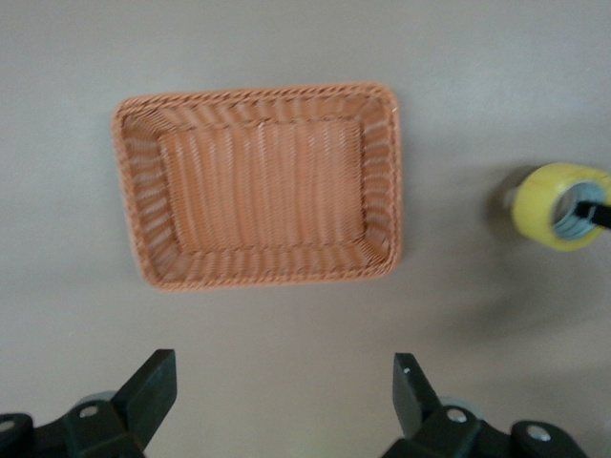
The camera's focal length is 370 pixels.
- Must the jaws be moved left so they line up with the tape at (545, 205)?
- no
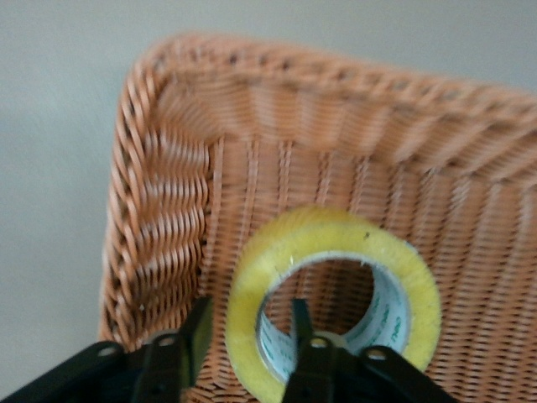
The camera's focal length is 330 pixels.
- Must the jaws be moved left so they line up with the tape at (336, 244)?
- no
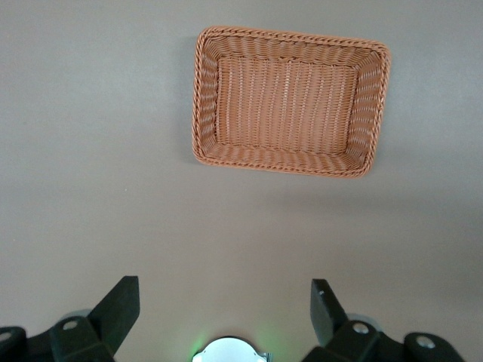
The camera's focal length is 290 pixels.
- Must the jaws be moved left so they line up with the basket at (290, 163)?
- no
